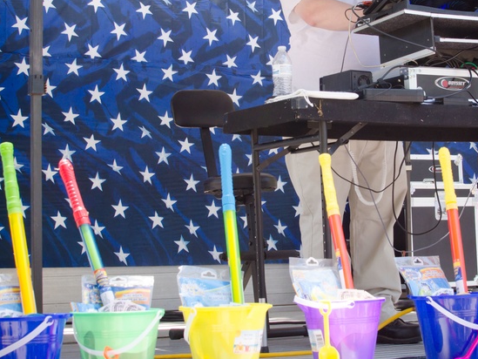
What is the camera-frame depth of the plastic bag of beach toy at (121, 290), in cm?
155.6
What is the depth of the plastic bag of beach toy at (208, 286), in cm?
164.3
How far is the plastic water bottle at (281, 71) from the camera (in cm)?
275.0
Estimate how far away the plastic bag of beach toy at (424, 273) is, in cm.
184.5
